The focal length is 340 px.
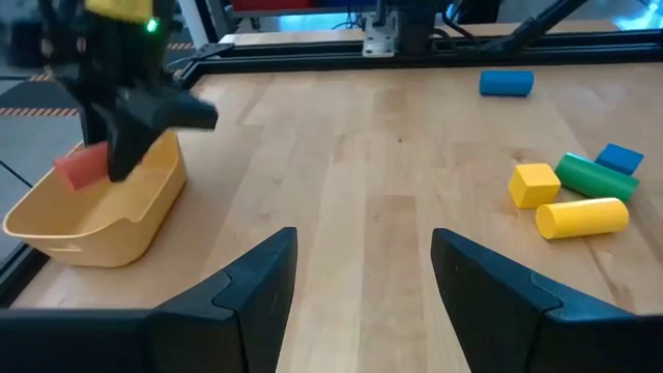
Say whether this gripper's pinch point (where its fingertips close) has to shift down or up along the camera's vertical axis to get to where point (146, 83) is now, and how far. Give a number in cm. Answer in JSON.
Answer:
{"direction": "up", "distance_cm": 10.1}

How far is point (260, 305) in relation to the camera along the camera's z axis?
0.230 feet

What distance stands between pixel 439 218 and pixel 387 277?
81 mm

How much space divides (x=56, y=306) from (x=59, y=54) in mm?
204

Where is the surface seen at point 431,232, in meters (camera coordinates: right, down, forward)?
(0.088, 0.038, 0.303)

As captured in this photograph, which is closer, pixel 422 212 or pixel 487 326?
pixel 487 326

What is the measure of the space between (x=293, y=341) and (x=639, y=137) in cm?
42.9

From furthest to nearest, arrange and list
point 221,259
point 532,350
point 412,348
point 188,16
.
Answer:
point 188,16 → point 221,259 → point 412,348 → point 532,350

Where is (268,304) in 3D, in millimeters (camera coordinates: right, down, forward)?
(-15, 26, 76)

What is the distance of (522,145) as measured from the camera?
378mm

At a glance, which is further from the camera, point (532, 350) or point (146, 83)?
point (146, 83)

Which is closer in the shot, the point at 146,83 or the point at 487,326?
the point at 487,326

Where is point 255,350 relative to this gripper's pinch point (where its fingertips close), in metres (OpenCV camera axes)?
(-0.026, 0.014, -0.041)

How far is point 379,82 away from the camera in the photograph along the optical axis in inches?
20.01

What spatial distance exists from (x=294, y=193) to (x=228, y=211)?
70mm

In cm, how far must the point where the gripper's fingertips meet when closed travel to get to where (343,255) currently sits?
18.7

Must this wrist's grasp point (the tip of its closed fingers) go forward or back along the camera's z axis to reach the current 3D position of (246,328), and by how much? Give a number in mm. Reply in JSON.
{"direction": "back", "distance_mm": 47}

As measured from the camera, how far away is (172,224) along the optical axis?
0.335m

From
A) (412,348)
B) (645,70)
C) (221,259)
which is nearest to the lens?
(412,348)

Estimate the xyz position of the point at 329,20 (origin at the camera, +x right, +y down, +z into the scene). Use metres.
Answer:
(-0.027, -1.120, 2.203)

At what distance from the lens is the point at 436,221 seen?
0.312m

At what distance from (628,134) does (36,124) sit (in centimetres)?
295.8

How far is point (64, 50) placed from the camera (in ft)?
0.713

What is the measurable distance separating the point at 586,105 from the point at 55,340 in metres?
0.540

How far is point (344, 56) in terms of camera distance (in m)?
0.549

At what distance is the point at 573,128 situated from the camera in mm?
392

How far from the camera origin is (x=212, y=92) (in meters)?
0.530
